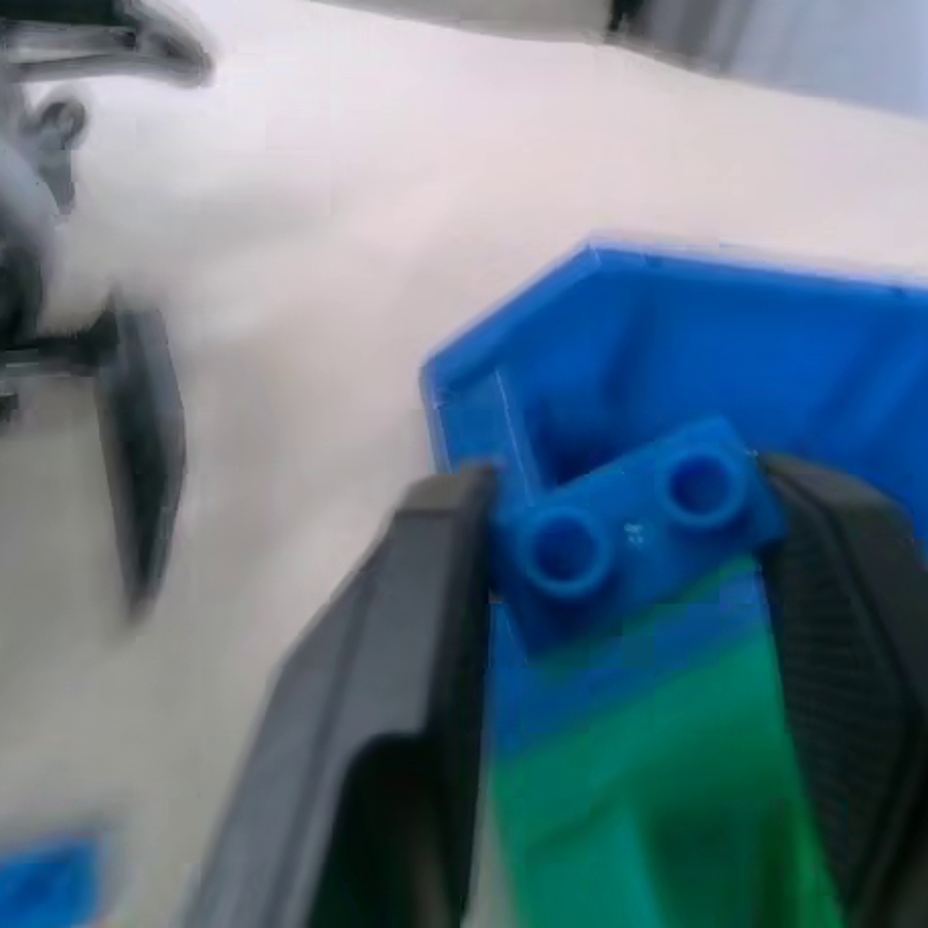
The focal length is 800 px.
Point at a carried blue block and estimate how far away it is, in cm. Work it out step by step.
Pixel: (641, 527)
Opposite edges: (504, 598), (759, 474)
Span in the image = √((759 − 504)² + (598 − 474)²) = 284 px
Actual span ≈ 3.1 cm
Depth = focal length × actual span / span in the image = 800 × 3.1 / 284 = 8.7 cm
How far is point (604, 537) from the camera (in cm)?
8.6
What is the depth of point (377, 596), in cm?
6.8
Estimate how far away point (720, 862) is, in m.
0.15
